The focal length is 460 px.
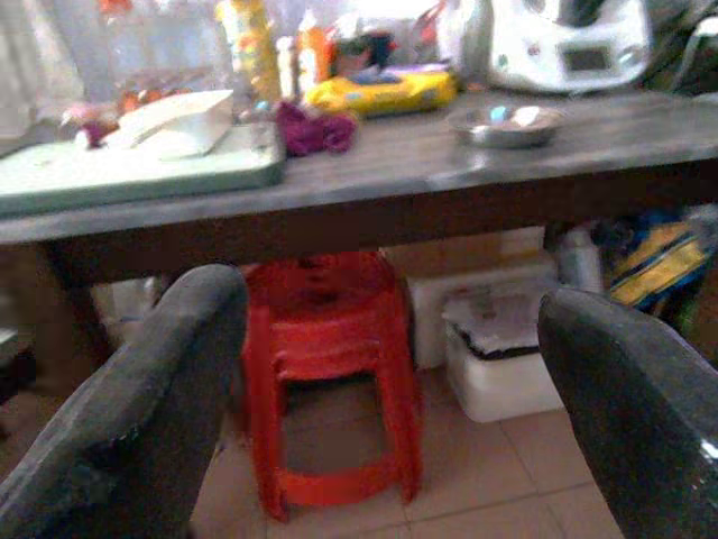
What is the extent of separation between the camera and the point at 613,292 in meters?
1.065

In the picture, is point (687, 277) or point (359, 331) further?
point (687, 277)

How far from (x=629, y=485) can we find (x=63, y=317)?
0.610m

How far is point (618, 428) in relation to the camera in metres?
0.073

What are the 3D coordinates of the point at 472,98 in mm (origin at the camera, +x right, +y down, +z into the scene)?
(222, -349, 922)

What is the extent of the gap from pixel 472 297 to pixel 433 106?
46.0cm

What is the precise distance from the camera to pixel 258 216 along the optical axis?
1.578 feet

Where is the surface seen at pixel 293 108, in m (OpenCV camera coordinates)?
(-0.099, -0.225, 0.633)

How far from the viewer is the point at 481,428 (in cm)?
106.1

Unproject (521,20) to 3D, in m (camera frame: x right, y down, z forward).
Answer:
(0.309, -0.489, 0.886)

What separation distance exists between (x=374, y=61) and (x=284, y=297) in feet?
1.850

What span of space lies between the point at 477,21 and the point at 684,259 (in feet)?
2.203

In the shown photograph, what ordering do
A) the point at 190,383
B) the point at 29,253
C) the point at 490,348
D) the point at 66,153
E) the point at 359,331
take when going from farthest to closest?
the point at 490,348 > the point at 359,331 > the point at 66,153 > the point at 29,253 > the point at 190,383

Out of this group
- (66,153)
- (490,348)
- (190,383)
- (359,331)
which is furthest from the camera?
(490,348)

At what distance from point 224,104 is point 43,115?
0.562 meters

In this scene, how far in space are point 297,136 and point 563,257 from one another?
776 mm

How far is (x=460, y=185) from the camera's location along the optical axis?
0.507 meters

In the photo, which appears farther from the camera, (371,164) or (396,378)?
(396,378)

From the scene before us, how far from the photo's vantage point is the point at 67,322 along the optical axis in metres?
0.538

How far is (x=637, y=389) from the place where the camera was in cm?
6.8

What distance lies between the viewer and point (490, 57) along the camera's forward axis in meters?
0.942

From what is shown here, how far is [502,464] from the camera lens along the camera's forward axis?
0.974 metres

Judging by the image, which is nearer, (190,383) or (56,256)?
(190,383)
